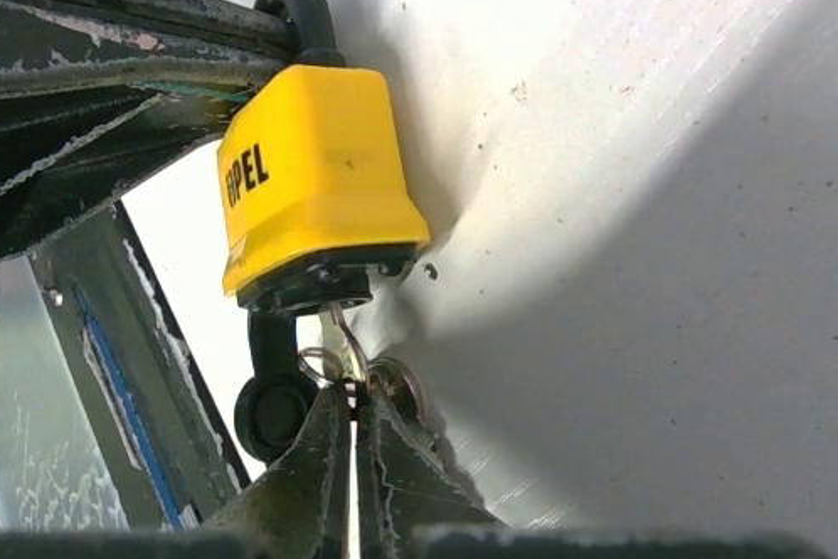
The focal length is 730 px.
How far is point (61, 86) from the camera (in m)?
0.108
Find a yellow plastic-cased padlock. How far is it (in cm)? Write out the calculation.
Pixel: (323, 223)
Edge pixels: (317, 67), (327, 304)
Apparent size = √((327 − 317)² + (304 − 67)²) = 237 px
Actual size ≈ 4.2 cm
Distance from the camera = focal length × actual size ÷ apparent size = 730 × 4.2 ÷ 237 = 12.9 cm
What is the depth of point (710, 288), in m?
0.097
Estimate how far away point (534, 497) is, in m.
0.129
